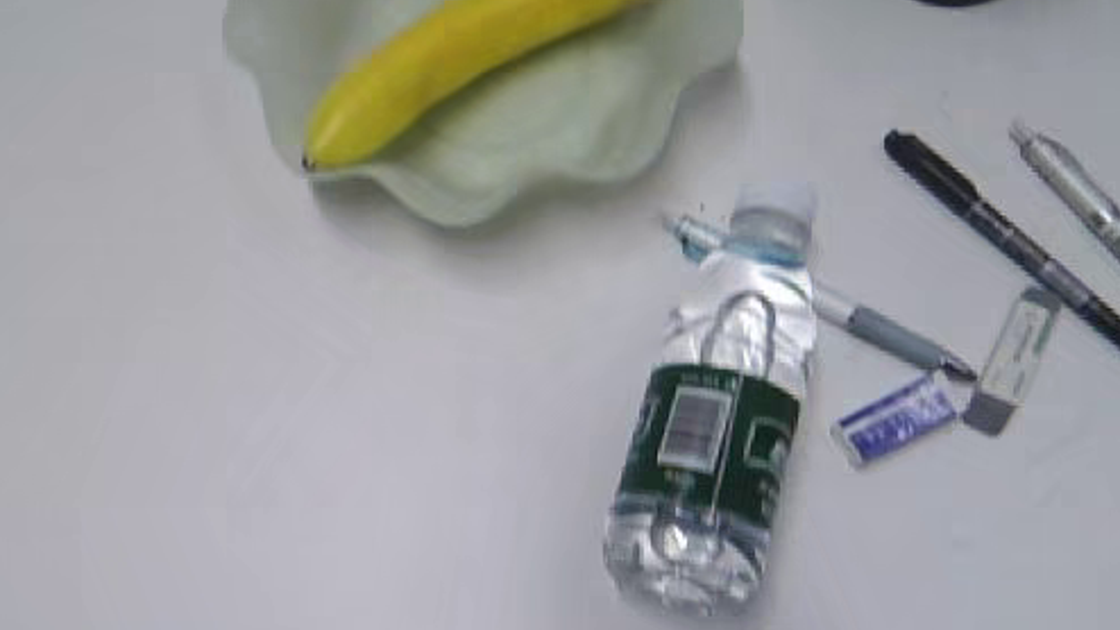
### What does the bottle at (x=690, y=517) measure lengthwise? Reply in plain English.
About 167 mm.

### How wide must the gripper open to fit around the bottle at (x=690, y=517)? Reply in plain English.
I'd estimate 54 mm.

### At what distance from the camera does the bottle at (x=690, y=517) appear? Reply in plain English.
387 mm or so.

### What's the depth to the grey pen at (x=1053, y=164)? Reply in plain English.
It's 474 mm away.

